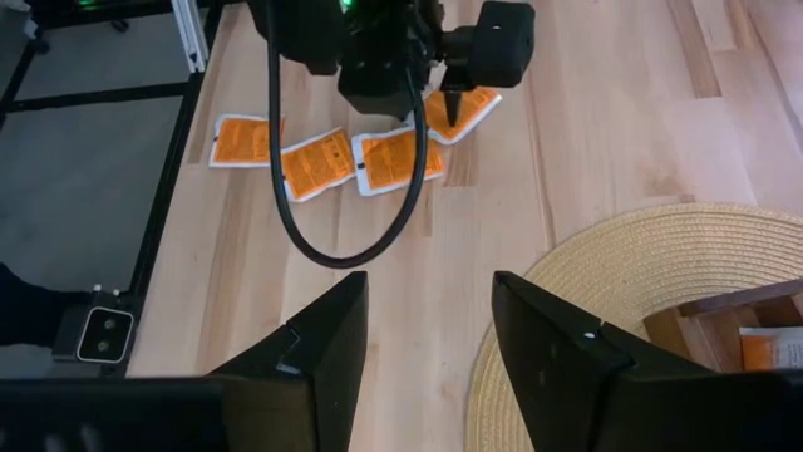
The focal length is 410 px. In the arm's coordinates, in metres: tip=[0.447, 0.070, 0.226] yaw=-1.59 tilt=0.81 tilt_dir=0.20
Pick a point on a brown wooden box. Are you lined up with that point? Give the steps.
Brown wooden box: at (693, 328)
Going straight down, the gripper lands at: (478, 367)
Offset right in the image ~ 0.140 m
Offset up in the image ~ 0.018 m
Image right, in the arm's axes = (cos(yaw), sin(yaw)) = (cos(-1.59), sin(-1.59)) = (-0.019, -1.000)
Image up, in the arm's axes = (-sin(yaw), cos(yaw)) = (1.000, -0.019)
Move = offset right * image right + offset up * image up = 0.140 * (-0.019, -1.000) + 0.018 * (1.000, -0.019) = (0.015, -0.140) m
New position = tip + move = (0.447, 0.070) + (0.015, -0.140) = (0.462, -0.070) m
Length of the move = sqrt(0.015**2 + (-0.140)**2) = 0.141 m
Lined up (within 0.02 m)? 0.141 >= 0.02, so no
